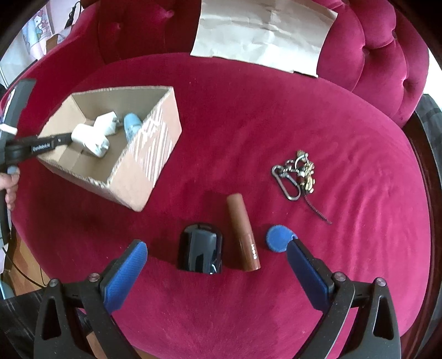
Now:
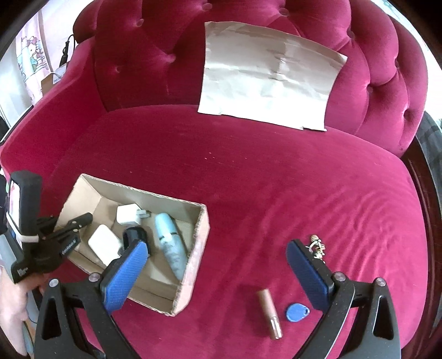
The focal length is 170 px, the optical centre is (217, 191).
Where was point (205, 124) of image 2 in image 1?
[195, 62]
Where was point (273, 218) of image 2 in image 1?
[252, 130]
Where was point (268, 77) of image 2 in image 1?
[260, 27]
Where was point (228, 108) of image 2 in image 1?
[219, 52]
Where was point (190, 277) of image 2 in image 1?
[146, 162]
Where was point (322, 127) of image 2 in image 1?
[314, 74]
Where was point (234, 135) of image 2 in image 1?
[222, 69]
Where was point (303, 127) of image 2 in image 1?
[293, 71]
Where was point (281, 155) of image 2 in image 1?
[267, 85]
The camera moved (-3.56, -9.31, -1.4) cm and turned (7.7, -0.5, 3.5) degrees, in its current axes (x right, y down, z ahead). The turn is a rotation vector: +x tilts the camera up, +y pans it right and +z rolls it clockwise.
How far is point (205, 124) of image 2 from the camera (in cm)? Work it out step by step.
Same point in image 1: (195, 62)
Lens distortion: too large to triangulate
Depth ≈ 34.0 cm
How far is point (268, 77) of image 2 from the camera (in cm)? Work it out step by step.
Same point in image 1: (260, 27)
Lens distortion: too large to triangulate
Depth ≈ 30.5 cm
